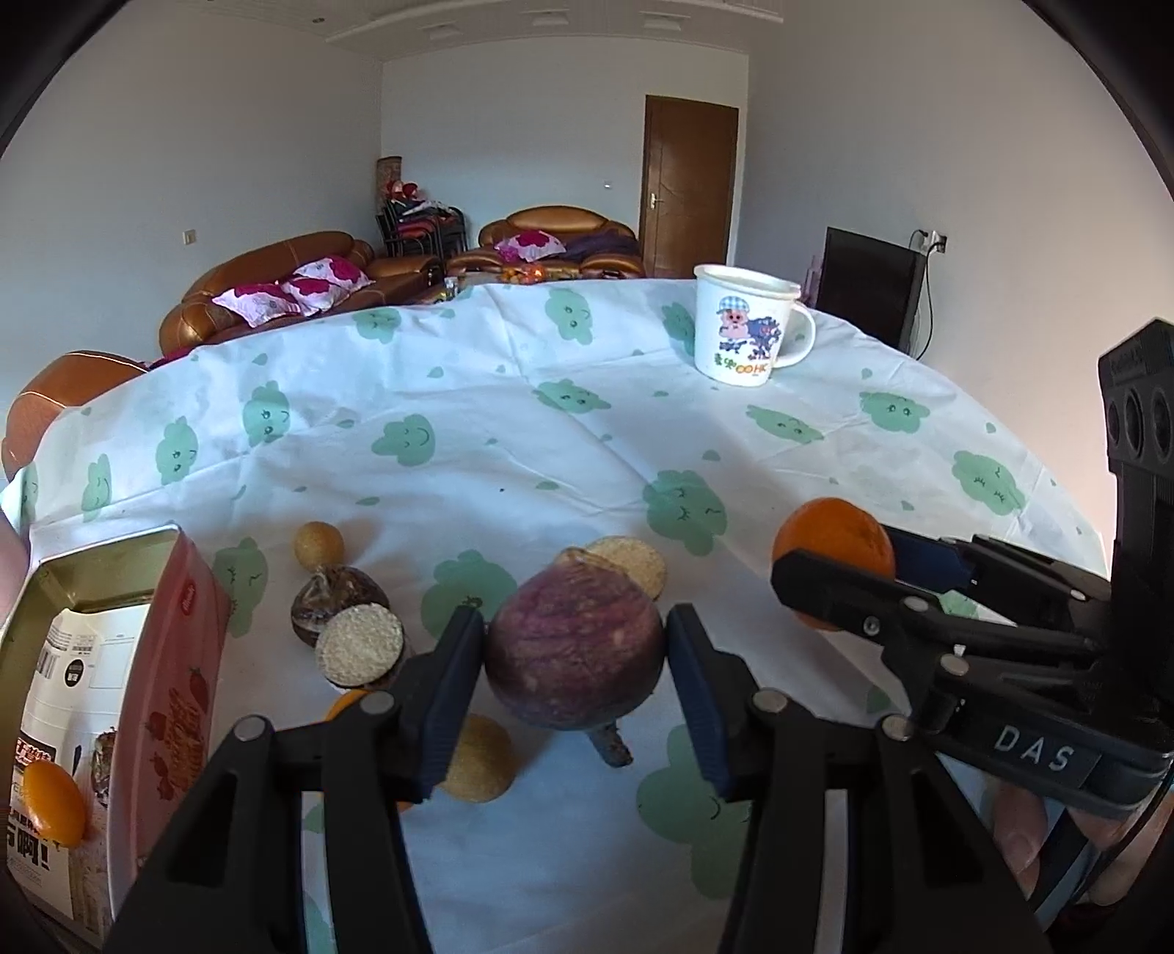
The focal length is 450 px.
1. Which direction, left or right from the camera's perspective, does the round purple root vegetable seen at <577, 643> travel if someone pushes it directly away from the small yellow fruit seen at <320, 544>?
Right.
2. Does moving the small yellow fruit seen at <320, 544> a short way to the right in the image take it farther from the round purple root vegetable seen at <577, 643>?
No.
